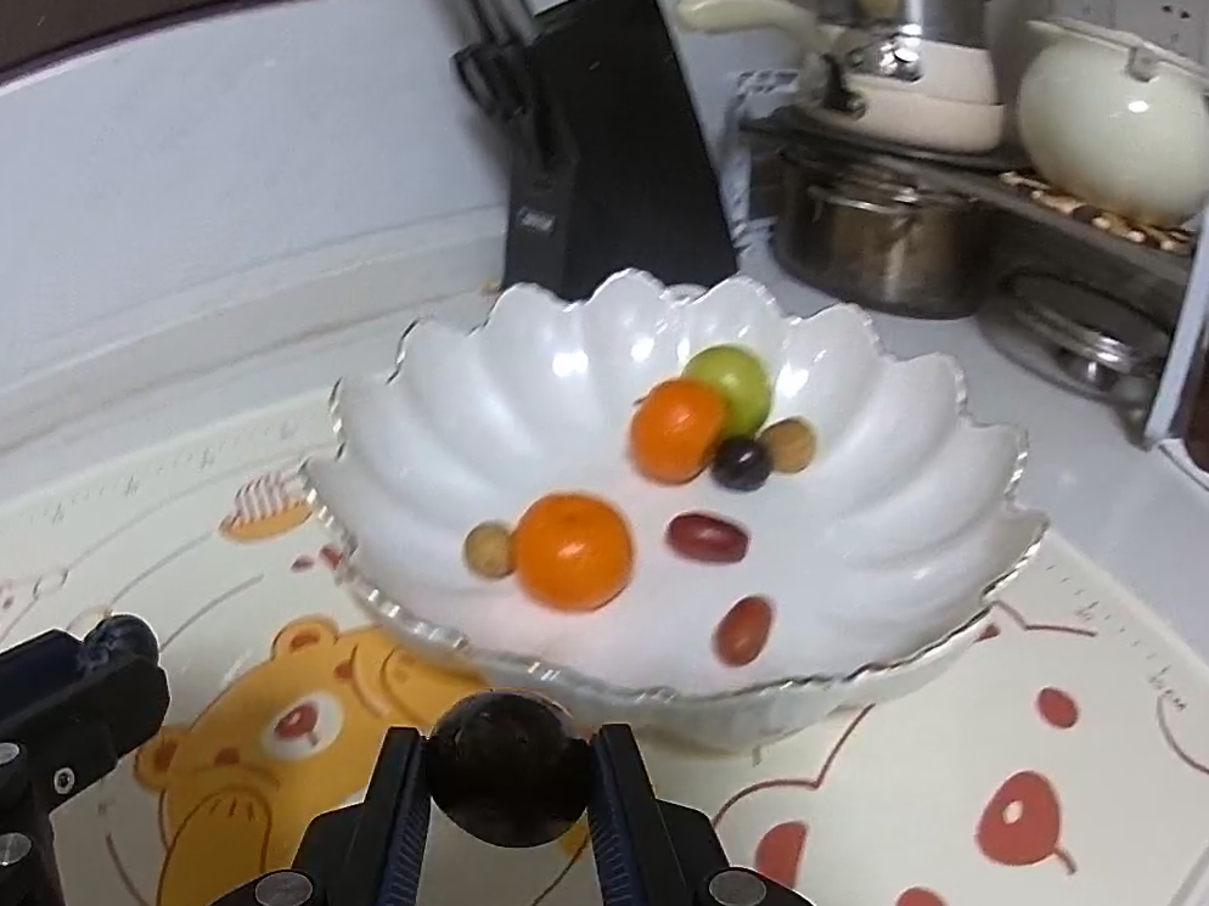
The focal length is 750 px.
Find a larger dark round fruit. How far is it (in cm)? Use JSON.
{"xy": [505, 765], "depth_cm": 11.0}
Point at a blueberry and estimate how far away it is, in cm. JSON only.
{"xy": [741, 463], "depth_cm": 32.4}
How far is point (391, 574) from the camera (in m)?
0.266
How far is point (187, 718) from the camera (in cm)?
27.3
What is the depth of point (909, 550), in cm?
28.3
